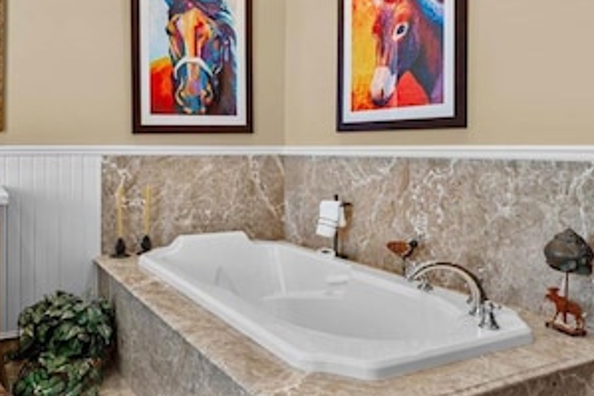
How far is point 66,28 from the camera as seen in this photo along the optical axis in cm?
273

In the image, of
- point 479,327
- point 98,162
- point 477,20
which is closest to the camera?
point 479,327

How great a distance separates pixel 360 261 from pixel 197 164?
108 cm

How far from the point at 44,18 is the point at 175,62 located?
2.46 feet

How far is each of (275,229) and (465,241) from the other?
1.39m

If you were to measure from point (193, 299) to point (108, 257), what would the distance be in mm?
967

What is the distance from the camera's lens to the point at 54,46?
2.70 m

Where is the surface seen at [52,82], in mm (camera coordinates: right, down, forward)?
(-1292, -608, 2707)

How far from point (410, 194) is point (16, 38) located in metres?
2.09

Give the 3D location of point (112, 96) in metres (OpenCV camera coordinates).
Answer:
(-1.03, -0.56, 2.90)

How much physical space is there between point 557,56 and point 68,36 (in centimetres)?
224

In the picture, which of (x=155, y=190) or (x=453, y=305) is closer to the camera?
(x=453, y=305)

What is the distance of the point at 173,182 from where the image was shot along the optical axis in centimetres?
311

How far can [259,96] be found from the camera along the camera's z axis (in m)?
3.43

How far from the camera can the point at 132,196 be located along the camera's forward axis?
2.98 m

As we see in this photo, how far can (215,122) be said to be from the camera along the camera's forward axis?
3246 millimetres

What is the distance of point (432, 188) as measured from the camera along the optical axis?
2550 mm

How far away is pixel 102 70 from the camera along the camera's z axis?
2860 millimetres

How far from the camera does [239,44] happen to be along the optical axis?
3.31m

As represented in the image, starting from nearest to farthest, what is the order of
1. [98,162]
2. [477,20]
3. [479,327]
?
[479,327]
[477,20]
[98,162]

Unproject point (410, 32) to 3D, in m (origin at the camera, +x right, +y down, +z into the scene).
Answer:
(0.50, -0.77, 2.65)

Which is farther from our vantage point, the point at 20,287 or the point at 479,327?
the point at 20,287
